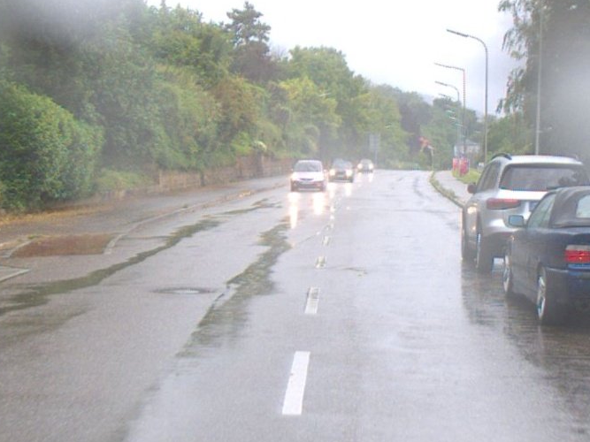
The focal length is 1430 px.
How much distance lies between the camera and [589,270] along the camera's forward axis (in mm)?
13236

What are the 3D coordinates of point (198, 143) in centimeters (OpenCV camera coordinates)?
(-455, -351, 6782)

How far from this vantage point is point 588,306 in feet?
44.0

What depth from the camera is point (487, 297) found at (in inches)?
658

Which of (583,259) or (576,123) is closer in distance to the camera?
(583,259)

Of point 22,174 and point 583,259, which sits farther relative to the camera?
point 22,174

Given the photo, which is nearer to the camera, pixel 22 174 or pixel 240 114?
pixel 22 174

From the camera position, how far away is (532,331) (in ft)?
43.7

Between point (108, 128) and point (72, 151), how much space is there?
15.3 ft

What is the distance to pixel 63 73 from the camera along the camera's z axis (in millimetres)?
38610

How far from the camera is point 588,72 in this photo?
68850 millimetres

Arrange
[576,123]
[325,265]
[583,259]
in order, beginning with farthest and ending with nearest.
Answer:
[576,123] > [325,265] > [583,259]

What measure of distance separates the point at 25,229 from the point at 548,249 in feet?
65.2

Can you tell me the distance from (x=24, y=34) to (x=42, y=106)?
138 inches

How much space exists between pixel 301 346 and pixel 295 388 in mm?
2451

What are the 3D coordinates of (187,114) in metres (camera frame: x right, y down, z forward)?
(-4.57, -4.38, 61.35)

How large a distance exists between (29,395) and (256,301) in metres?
6.79

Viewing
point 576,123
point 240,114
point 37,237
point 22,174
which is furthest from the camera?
point 240,114

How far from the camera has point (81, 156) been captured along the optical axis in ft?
129

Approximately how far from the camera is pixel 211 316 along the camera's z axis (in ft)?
47.6

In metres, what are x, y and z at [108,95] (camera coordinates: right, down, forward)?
(-5.60, -3.63, 43.05)

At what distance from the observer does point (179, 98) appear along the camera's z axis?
60217 mm

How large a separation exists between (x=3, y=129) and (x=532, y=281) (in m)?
22.7
